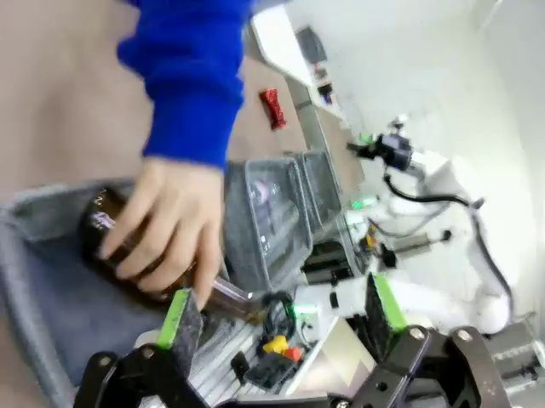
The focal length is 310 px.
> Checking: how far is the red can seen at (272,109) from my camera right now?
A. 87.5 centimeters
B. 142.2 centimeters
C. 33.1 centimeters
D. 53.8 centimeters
A. 87.5 centimeters
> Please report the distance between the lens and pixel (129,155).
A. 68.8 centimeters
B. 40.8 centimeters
B. 40.8 centimeters
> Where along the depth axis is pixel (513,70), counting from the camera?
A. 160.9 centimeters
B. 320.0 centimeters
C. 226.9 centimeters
C. 226.9 centimeters
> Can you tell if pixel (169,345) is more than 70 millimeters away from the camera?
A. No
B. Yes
B. Yes
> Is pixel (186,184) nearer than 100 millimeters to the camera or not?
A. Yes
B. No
B. No
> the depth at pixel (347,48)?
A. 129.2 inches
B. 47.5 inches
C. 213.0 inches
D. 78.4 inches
A. 129.2 inches
